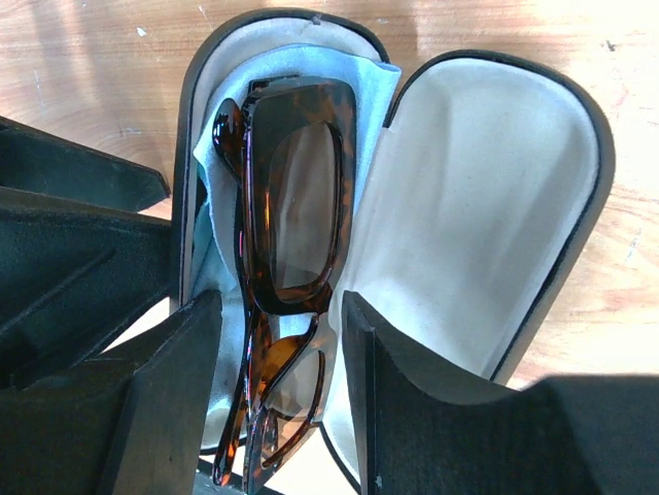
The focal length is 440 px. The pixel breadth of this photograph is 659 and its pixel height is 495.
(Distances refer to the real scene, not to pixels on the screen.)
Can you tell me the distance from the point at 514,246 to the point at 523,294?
0.054 ft

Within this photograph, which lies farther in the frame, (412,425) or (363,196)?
(363,196)

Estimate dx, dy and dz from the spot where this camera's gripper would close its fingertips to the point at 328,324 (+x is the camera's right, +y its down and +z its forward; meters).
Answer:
(0.016, 0.007, 0.004)

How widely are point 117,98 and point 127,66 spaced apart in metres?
0.015

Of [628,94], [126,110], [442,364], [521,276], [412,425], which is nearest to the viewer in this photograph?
[412,425]

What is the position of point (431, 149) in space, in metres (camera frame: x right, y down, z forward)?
(0.032, -0.031, 0.141)

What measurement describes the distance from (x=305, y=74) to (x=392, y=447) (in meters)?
0.091

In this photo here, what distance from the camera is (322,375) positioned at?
16.1 cm

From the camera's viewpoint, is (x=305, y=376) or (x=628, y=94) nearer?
(x=628, y=94)

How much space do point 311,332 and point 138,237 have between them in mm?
62

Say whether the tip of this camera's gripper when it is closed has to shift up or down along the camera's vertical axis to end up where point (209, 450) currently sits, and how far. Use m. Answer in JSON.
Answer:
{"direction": "down", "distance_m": 0.049}

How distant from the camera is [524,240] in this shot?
14.2 centimetres

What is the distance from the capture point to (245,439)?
14.5 cm

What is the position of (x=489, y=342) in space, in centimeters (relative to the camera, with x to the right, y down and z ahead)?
(5.5, 3.3, 15.8)

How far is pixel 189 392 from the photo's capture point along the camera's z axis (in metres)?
0.104

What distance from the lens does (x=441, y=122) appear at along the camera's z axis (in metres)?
0.137

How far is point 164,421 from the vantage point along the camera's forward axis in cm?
8.5

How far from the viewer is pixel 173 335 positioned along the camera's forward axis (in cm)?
9.8

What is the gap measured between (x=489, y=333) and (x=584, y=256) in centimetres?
3.9

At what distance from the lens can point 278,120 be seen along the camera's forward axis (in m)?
0.112

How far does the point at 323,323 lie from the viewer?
0.490 feet

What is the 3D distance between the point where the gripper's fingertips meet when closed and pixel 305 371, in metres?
0.026

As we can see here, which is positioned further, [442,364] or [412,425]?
[442,364]

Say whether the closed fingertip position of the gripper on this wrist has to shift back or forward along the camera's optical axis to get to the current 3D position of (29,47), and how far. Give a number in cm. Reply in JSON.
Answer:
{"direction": "forward", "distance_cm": 3.6}

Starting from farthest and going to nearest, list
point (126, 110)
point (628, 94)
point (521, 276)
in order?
point (126, 110) > point (521, 276) > point (628, 94)

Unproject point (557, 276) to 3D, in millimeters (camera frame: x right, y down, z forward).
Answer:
(71, 9, 142)

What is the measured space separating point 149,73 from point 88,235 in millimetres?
84
